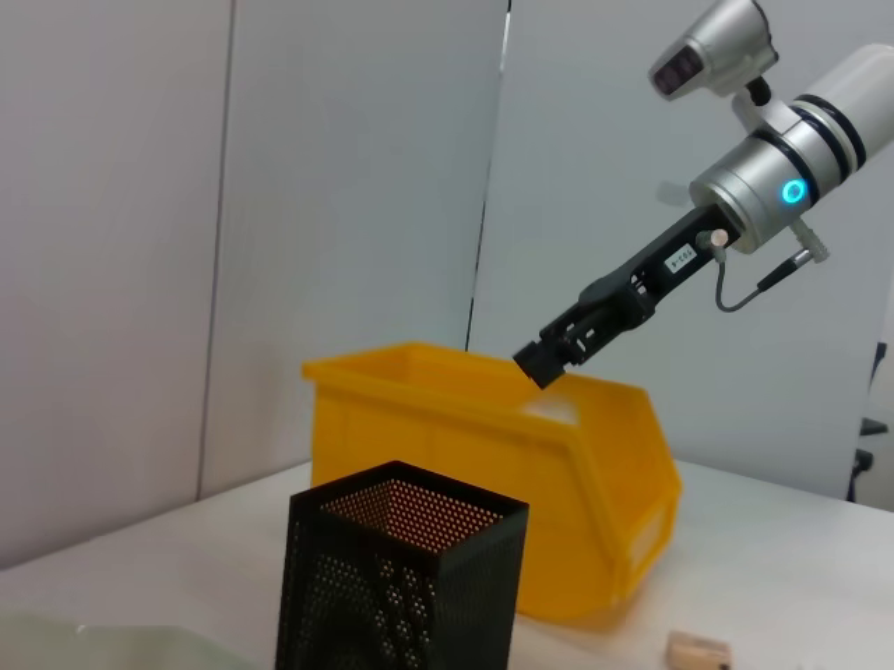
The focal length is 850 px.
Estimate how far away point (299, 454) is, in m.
0.709
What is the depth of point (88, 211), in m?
0.490
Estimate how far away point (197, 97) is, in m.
0.546
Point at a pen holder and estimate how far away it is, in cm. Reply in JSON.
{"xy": [405, 554], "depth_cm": 30.8}
